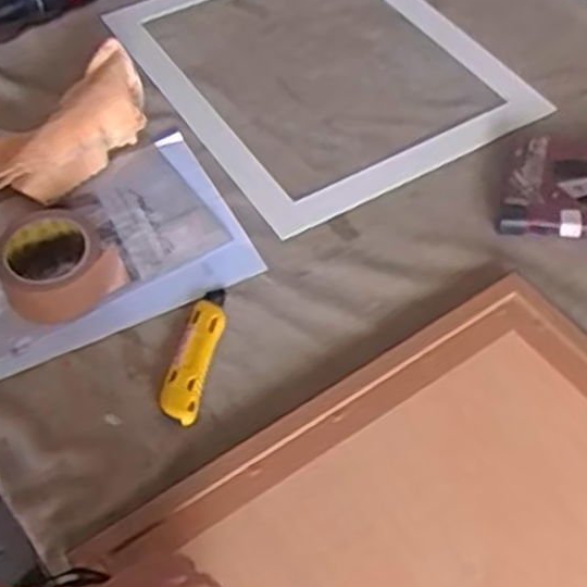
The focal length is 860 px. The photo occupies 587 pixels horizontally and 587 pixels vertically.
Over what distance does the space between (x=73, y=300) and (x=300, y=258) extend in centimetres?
23.0

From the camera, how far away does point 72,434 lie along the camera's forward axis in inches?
29.40

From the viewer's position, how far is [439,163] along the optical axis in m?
0.967

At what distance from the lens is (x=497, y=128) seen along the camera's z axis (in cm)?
98.9

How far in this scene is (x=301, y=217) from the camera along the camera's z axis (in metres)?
0.910

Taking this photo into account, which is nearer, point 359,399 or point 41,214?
point 359,399

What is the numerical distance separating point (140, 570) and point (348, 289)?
37.3cm

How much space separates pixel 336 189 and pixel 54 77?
41.4cm

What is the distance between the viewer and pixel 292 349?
0.812 meters

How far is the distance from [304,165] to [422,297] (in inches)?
8.49

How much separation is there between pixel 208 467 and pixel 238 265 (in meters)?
0.233

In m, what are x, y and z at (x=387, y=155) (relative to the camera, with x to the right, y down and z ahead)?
(0.104, -0.152, 0.969)

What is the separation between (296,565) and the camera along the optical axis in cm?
66.9

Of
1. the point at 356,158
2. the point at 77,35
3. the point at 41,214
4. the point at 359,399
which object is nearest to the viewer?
the point at 359,399

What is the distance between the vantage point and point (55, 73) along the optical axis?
3.597 feet

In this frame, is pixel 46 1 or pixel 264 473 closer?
pixel 264 473

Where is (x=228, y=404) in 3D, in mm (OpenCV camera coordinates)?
(-58, 100, 772)

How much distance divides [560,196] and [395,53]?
1.042ft

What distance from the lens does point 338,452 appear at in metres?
0.732

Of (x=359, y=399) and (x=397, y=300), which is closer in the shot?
(x=359, y=399)

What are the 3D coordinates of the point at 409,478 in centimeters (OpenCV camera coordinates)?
(9.4, 15.2, 71.3)

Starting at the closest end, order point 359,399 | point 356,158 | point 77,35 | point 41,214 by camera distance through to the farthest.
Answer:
point 359,399
point 41,214
point 356,158
point 77,35

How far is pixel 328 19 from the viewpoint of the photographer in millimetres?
1145
